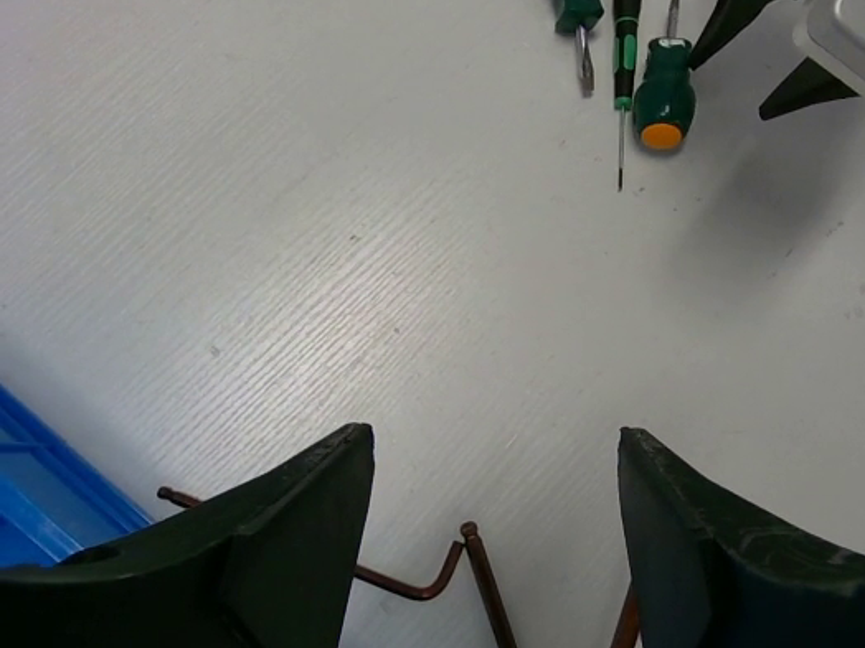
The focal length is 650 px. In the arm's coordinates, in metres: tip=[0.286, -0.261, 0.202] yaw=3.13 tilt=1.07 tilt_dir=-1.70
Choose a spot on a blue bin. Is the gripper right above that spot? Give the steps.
Blue bin: at (60, 510)
Going straight down, the gripper lands at: (433, 463)
Gap right in the picture ~ -0.146 m
Gap up in the picture ~ -0.021 m
Picture right, in the arm's axes = (cos(yaw), sin(yaw)) = (cos(3.13), sin(3.13)) = (-1.000, 0.012)
Picture up, in the arm's axes = (-sin(yaw), cos(yaw)) = (-0.012, -1.000)
Move = gap right * picture right + gap up * picture up = -0.146 * (-1.000, 0.012) + (-0.021) * (-0.012, -1.000) = (0.146, 0.019) m
Goal = tip + move = (0.286, -0.261) + (0.146, 0.019) = (0.432, -0.242) m
Distance to move = sqrt(0.146**2 + 0.019**2) = 0.147 m
Lined up (within 0.02 m)? 0.147 >= 0.02, so no
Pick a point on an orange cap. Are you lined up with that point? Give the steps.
Orange cap: at (657, 136)
Going straight down, the gripper lands at: (433, 463)
Gap right in the picture ~ 0.116 m
Gap up in the picture ~ 0.178 m
Picture right, in the arm's axes = (cos(yaw), sin(yaw)) = (cos(3.13), sin(3.13)) = (-1.000, 0.012)
Picture up, in the arm's axes = (-sin(yaw), cos(yaw)) = (-0.012, -1.000)
Move = gap right * picture right + gap up * picture up = 0.116 * (-1.000, 0.012) + 0.178 * (-0.012, -1.000) = (-0.118, -0.177) m
Goal = tip + move = (0.286, -0.261) + (-0.118, -0.177) = (0.168, -0.438) m
Distance to move = sqrt((-0.118)**2 + (-0.177)**2) = 0.213 m
Lined up (within 0.02 m)? 0.213 >= 0.02, so no
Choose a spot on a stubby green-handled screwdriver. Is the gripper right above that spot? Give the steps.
Stubby green-handled screwdriver: at (581, 17)
Going straight down, the gripper lands at: (433, 463)
Gap right in the picture ~ 0.073 m
Gap up in the picture ~ 0.245 m
Picture right, in the arm's axes = (cos(yaw), sin(yaw)) = (cos(3.13), sin(3.13)) = (-1.000, 0.012)
Picture up, in the arm's axes = (-sin(yaw), cos(yaw)) = (-0.012, -1.000)
Move = gap right * picture right + gap up * picture up = 0.073 * (-1.000, 0.012) + 0.245 * (-0.012, -1.000) = (-0.076, -0.244) m
Goal = tip + move = (0.286, -0.261) + (-0.076, -0.244) = (0.210, -0.505) m
Distance to move = sqrt((-0.076)**2 + (-0.244)**2) = 0.256 m
Lined up (within 0.02 m)? 0.256 >= 0.02, so no
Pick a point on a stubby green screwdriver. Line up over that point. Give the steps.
Stubby green screwdriver: at (666, 99)
Going straight down, the gripper lands at: (433, 463)
Gap right in the picture ~ 0.118 m
Gap up in the picture ~ 0.194 m
Picture right, in the arm's axes = (cos(yaw), sin(yaw)) = (cos(3.13), sin(3.13)) = (-1.000, 0.012)
Picture up, in the arm's axes = (-sin(yaw), cos(yaw)) = (-0.012, -1.000)
Move = gap right * picture right + gap up * picture up = 0.118 * (-1.000, 0.012) + 0.194 * (-0.012, -1.000) = (-0.120, -0.193) m
Goal = tip + move = (0.286, -0.261) + (-0.120, -0.193) = (0.166, -0.454) m
Distance to move = sqrt((-0.120)**2 + (-0.193)**2) = 0.227 m
Already lined up (within 0.02 m)? 0.227 >= 0.02, so no
